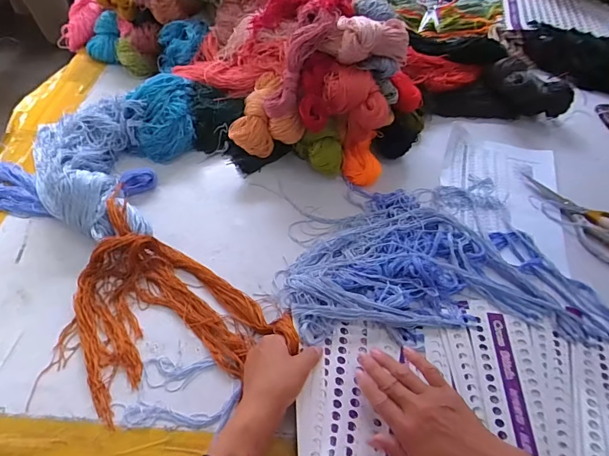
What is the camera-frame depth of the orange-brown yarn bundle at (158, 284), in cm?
51.3
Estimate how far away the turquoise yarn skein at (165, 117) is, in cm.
72.2
